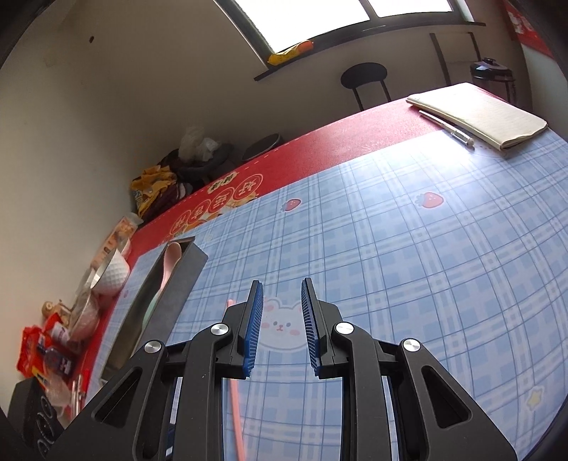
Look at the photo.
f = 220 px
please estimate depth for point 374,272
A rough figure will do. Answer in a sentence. The picture puts point 374,272 at a depth of 0.17 meters.
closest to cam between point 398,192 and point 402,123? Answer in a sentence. Out of point 398,192 and point 402,123, closest to the camera is point 398,192.
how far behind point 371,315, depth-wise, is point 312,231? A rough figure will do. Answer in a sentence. From the viewpoint, point 312,231 is farther than point 371,315 by approximately 0.10 meters.
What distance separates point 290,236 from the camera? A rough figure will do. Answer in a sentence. The camera depth at point 290,236 is 0.26 meters.
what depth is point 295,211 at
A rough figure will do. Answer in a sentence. In this image, the depth of point 295,211 is roughly 0.29 meters.
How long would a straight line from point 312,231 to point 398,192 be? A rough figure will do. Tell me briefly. Straight-line distance, point 312,231 to point 398,192: 0.11 meters.
